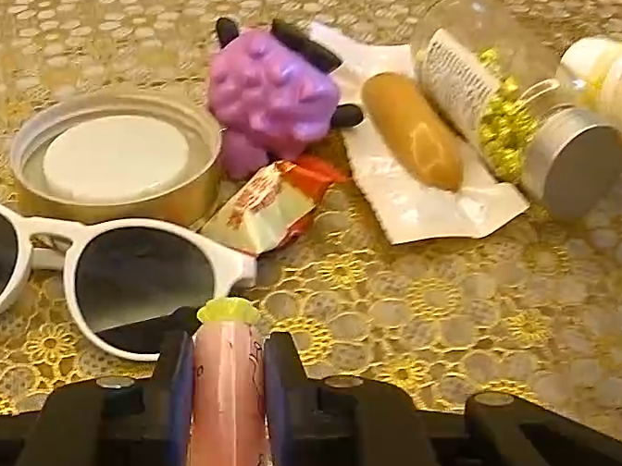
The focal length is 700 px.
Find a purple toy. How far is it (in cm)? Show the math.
Position in the image: (272, 103)
Edges: (210, 108), (335, 58)
Apparent size = sqrt((335 - 210)**2 + (108 - 58)**2) = 135 px
Actual size ~ 5.3 cm
Depth = focal length * actual size / apparent size = 700 * 5.3 / 135 = 27.5 cm
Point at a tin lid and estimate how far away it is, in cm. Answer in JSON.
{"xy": [576, 153], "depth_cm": 22.4}
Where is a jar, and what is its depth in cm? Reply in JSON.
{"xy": [499, 85], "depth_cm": 25.3}
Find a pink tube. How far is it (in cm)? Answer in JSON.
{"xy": [226, 440], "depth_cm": 12.0}
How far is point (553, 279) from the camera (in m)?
0.23
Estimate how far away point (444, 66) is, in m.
0.27
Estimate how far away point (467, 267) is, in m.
0.23
